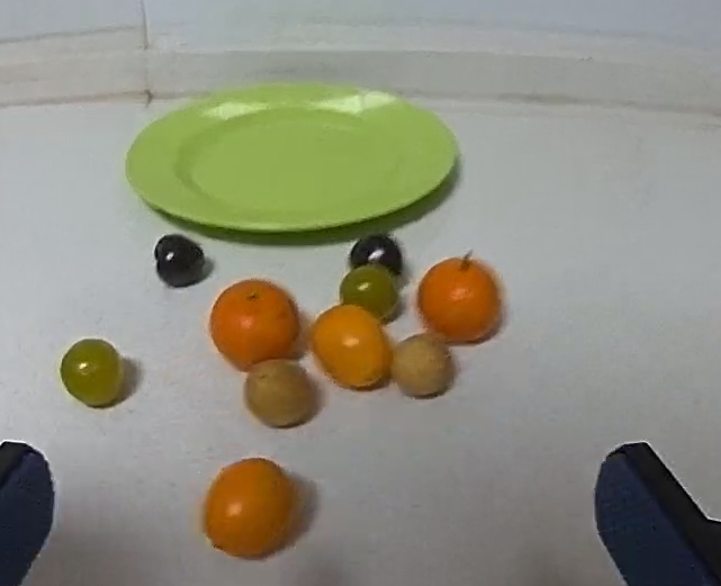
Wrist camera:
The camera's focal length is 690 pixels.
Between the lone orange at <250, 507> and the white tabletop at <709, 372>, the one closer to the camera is the lone orange.
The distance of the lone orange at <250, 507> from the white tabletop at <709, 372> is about 22 cm.
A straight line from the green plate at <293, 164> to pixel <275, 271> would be 12 cm long.
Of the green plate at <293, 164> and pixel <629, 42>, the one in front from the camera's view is the green plate at <293, 164>.
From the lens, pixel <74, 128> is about 51 cm away.
